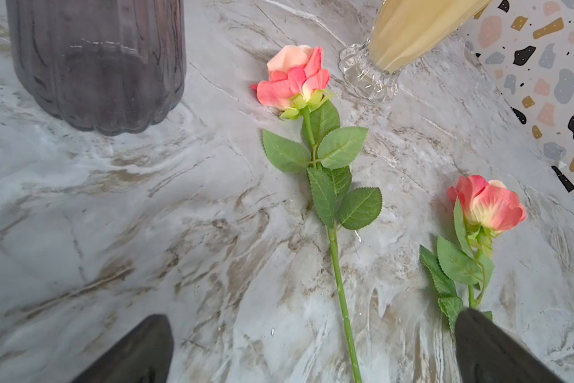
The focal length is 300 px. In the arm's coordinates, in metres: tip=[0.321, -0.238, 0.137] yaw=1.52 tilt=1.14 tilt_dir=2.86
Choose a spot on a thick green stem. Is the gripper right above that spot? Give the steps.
Thick green stem: at (333, 234)
Where the gripper would land: (222, 354)
Offset right in the image: about 0.077 m
Offset up in the image: about 0.083 m
Image right, in the arm's axes = (cos(yaw), sin(yaw)) = (cos(1.52), sin(1.52)) = (0.051, 0.999)
Image up, in the arm's axes = (-sin(yaw), cos(yaw)) = (-0.999, 0.051)
Move = offset right * image right + offset up * image up = 0.077 * (0.051, 0.999) + 0.083 * (-0.999, 0.051) = (-0.079, 0.081) m
Goal = tip + move = (0.321, -0.238) + (-0.079, 0.081) = (0.242, -0.157) m
Length of the move = sqrt((-0.079)^2 + 0.081^2) = 0.113 m
Lined up (within 0.02 m)? 0.113 >= 0.02, so no
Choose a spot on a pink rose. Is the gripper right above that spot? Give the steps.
Pink rose: at (491, 207)
Where the gripper would land: (222, 354)
Offset right in the image: about 0.258 m
Offset up in the image: about 0.132 m
Image right, in the arm's axes = (cos(yaw), sin(yaw)) = (cos(1.52), sin(1.52)) = (0.051, 0.999)
Image up, in the arm's axes = (-sin(yaw), cos(yaw)) = (-0.999, 0.051)
Move = offset right * image right + offset up * image up = 0.258 * (0.051, 0.999) + 0.132 * (-0.999, 0.051) = (-0.119, 0.264) m
Goal = tip + move = (0.321, -0.238) + (-0.119, 0.264) = (0.202, 0.026) m
Length of the move = sqrt((-0.119)^2 + 0.264^2) = 0.290 m
Lined up (within 0.02 m)? 0.290 >= 0.02, so no
